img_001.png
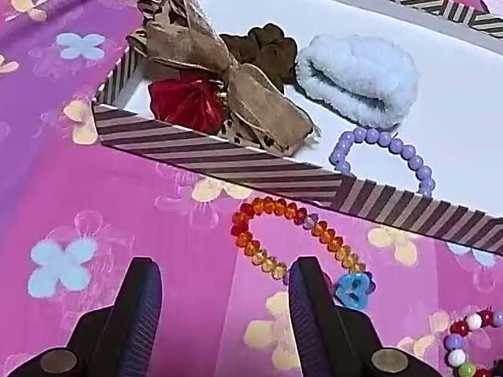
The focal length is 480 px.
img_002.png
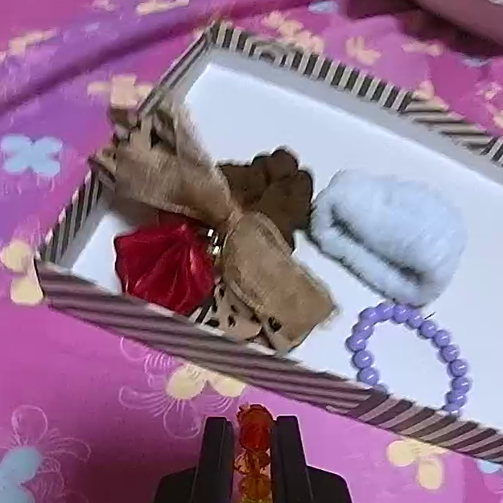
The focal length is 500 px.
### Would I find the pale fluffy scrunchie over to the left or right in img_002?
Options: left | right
right

